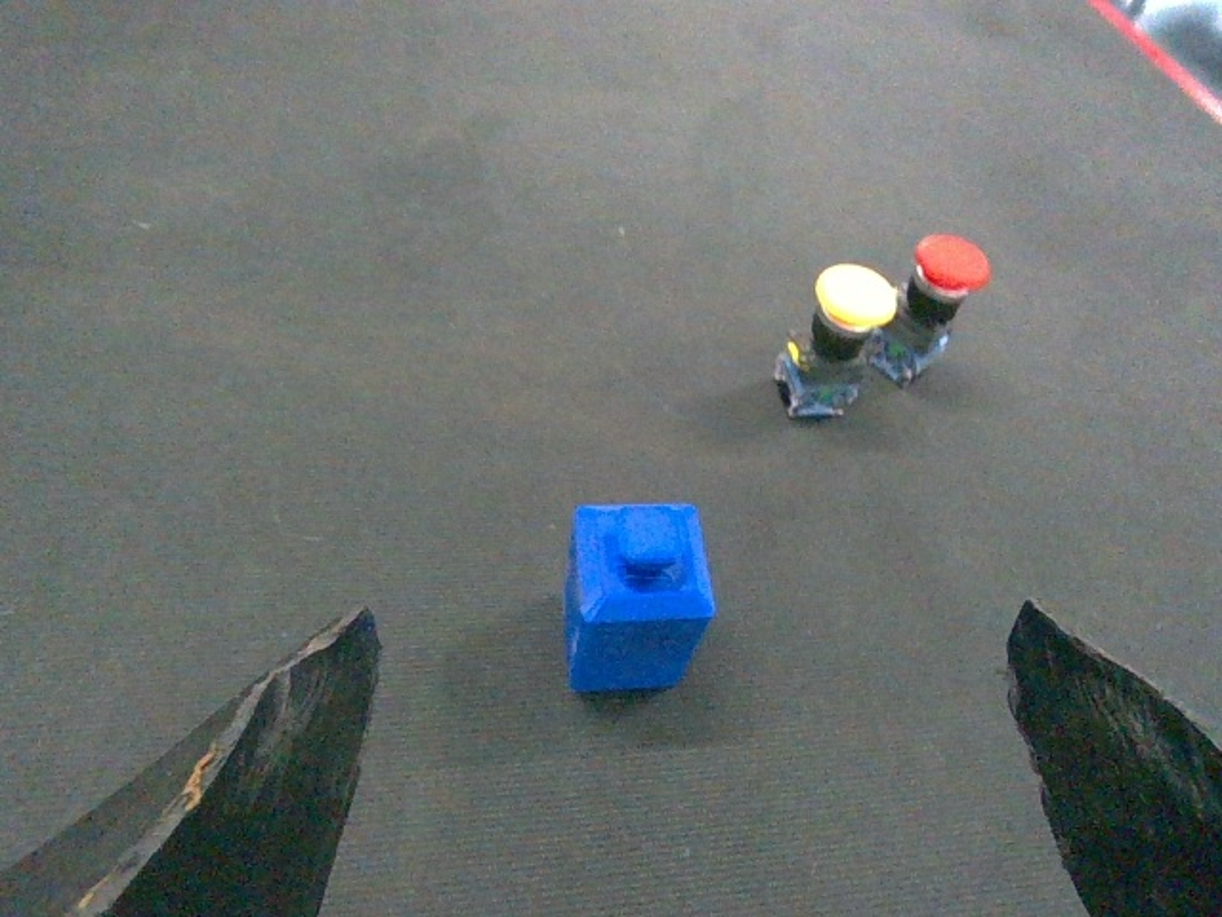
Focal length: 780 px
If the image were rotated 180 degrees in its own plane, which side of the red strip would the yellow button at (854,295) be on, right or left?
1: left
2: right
2
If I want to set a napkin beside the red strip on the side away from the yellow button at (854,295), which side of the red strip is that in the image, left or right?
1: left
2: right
2
